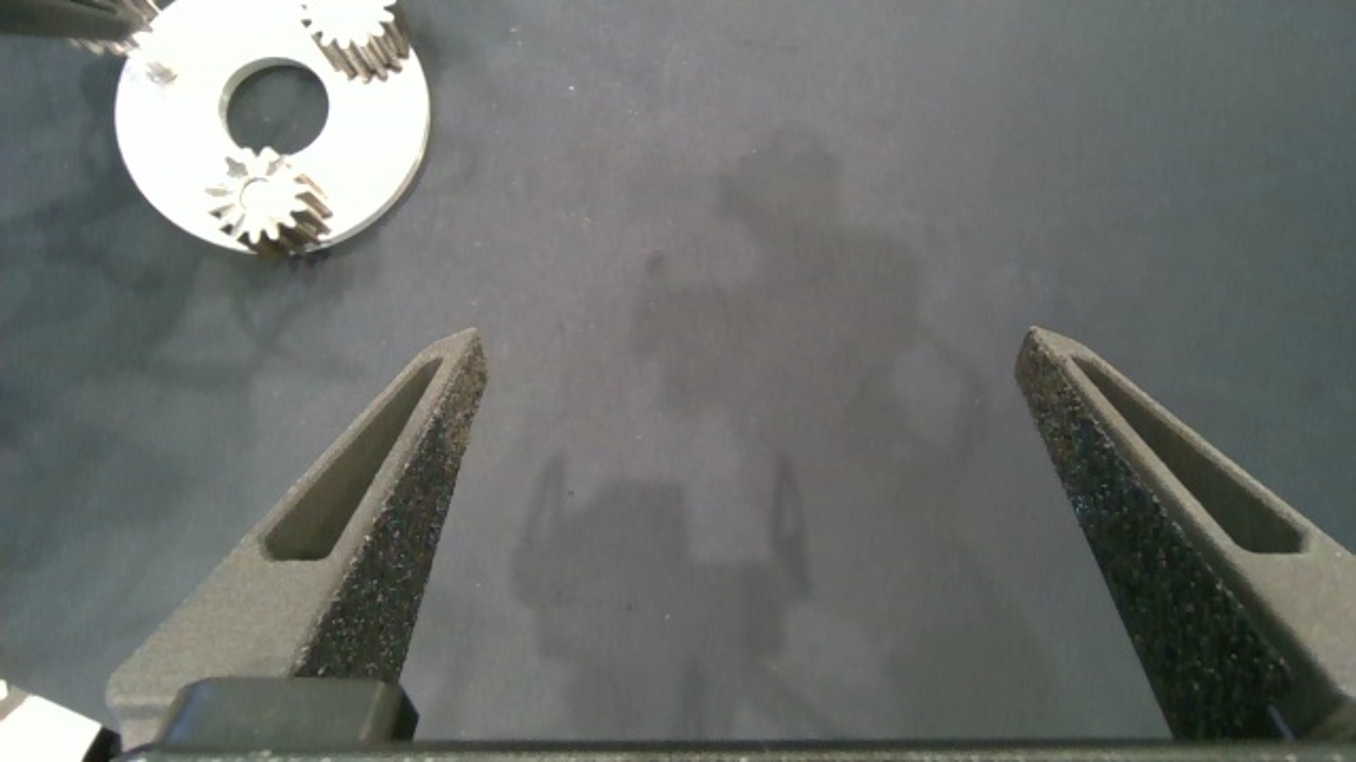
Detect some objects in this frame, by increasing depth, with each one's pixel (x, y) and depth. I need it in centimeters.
- silver metal gear: [263, 204], 30.0 cm
- round metal plate: [174, 94], 31.2 cm

